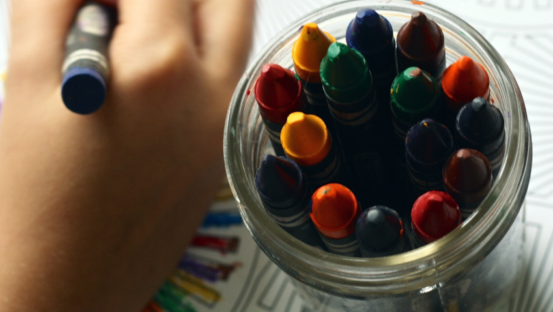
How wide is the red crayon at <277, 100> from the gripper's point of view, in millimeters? 11 mm
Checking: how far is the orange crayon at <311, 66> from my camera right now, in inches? 7 in
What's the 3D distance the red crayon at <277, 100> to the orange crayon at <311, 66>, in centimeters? 1 cm
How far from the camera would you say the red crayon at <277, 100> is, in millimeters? 166 mm
